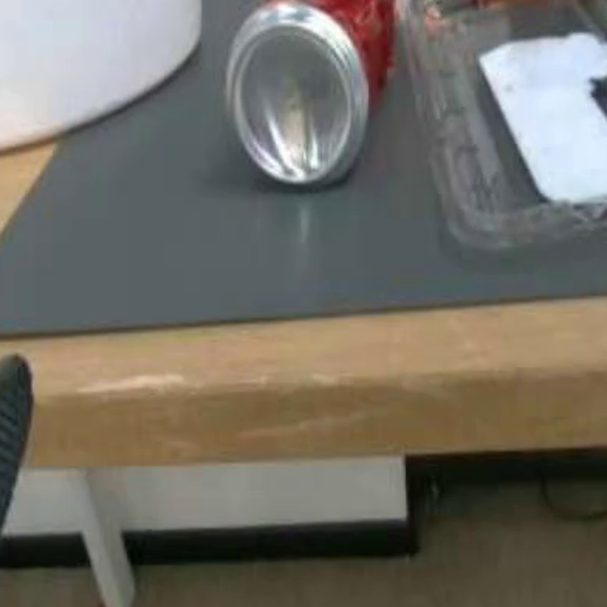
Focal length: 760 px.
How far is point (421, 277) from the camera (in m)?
0.248
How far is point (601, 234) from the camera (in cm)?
24.7
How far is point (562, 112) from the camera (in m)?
0.306
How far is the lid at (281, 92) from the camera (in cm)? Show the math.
True size ≈ 5.4 cm
Opposite edges: (226, 92), (367, 92)
Apparent size = 367 − 226 = 141 px
Depth = focal length × true size ÷ apparent size = 760 × 5.4 ÷ 141 = 29.1 cm
